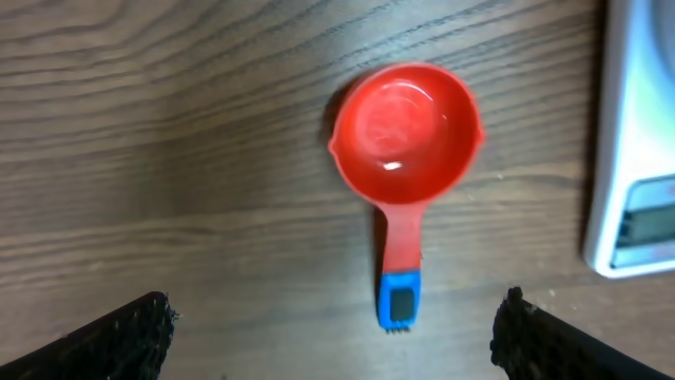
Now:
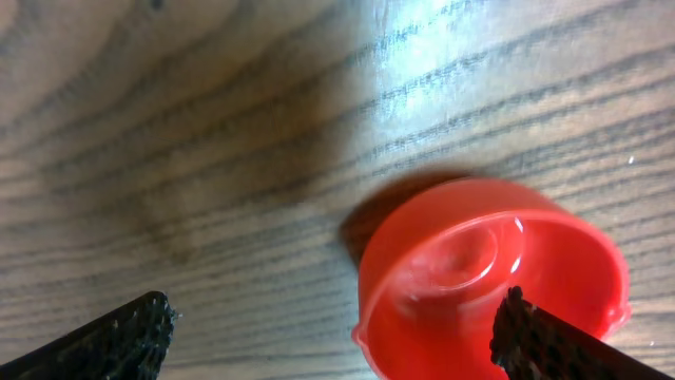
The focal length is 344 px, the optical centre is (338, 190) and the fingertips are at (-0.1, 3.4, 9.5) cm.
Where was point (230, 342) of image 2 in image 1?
[253, 192]
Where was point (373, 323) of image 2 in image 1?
[340, 140]
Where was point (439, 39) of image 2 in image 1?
out of view
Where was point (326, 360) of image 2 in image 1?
[317, 208]
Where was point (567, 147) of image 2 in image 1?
[462, 55]
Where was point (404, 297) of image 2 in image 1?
[363, 147]
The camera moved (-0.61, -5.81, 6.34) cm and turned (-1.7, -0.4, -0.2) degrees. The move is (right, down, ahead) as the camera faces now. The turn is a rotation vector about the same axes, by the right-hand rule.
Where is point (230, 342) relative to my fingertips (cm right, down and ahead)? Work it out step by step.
Match in image 1: (253, 192)
Lens distortion: small
Corrected for the turn = (253, 192) rotated by (1.7, 0.4, 0.2) degrees = (256, 182)
Parallax in y = 182 − 342 = -160 px
Pixels from centre = 182 − 190 = -8 px
Depth = (focal length × move down − pixels from centre × move ahead) / parallax = (344 × (-5.81) − (-8) × 6.34) / (-160) = (-1998.64 − (-50.72)) / (-160) = -1947.92 / (-160) = 12.2 cm
Right of the camera = (x − centre x) × depth / focal length = (230 − 338) × 12.2 / 344 = -3.8 cm
Down from the camera = (y − centre y) × depth / focal length = (342 − 190) × 12.2 / 344 = 5.4 cm
From the fingertips = (right, down, depth) − fingertips = (-3.8, 5.4, 12.2) − (-0.1, 3.4, 9.5) = (-3.7, 2.0, 2.7) cm
Between the fingers? no
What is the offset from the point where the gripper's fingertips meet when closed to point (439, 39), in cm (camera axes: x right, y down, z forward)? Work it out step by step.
Match in image 1: out of view, so can't triangulate
Estimated depth ≈ 9.0 cm
Right of the camera = (x − centre x) × depth / focal length = (439 − 338) × 9.0 / 344 = 2.6 cm
Down from the camera = (y − centre y) × depth / focal length = (39 − 190) × 9.0 / 344 = -4.0 cm
From the fingertips = (right, down, depth) − fingertips = (2.6, -4.0, 9.0) − (-0.1, 3.4, 9.5) = (2.7, -7.4, -0.5) cm
Between the fingers? no
